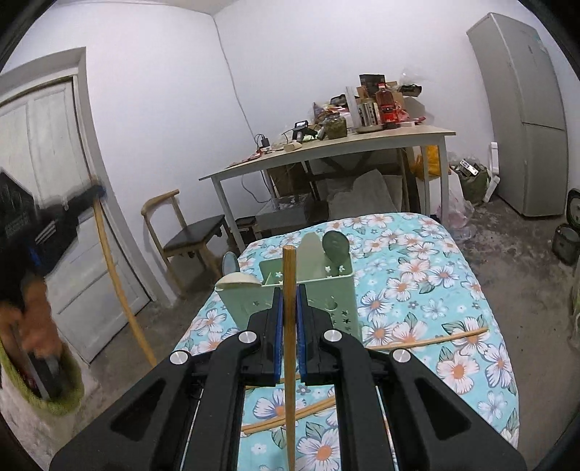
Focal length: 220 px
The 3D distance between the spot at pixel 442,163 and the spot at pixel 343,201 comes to 0.67 m.
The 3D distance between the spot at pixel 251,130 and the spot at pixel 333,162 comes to 1.11 m.
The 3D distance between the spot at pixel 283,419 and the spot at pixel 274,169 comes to 1.72 m.
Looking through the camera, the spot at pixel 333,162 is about 1.76 m away.
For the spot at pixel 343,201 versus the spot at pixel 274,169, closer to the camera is the spot at pixel 343,201.
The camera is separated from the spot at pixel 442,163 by 0.66 m.
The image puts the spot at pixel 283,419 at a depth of 0.22 m.
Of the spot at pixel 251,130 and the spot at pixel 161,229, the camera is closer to the spot at pixel 161,229.
